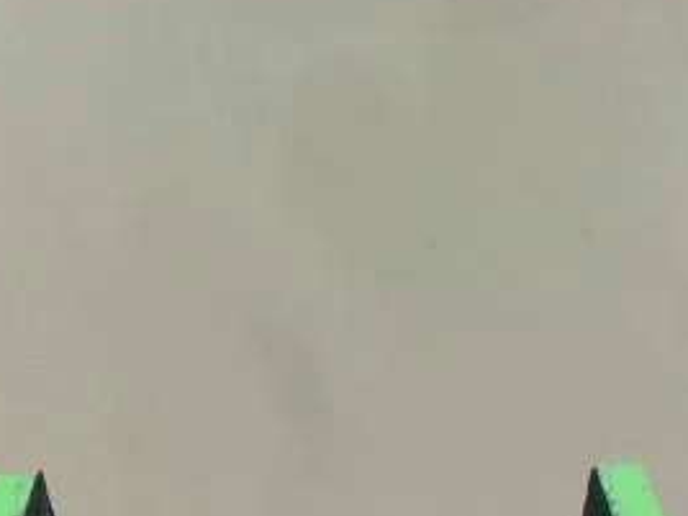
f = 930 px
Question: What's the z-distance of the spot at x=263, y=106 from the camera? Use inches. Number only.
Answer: 21.2

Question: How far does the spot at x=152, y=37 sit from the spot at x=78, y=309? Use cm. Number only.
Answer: 17.6

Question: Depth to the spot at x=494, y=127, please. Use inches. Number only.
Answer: 21.1

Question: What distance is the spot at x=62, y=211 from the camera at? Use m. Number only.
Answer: 0.511

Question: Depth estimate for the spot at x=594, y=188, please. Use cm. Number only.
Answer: 52.5

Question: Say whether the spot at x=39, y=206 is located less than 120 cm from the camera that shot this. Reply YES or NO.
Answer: YES.

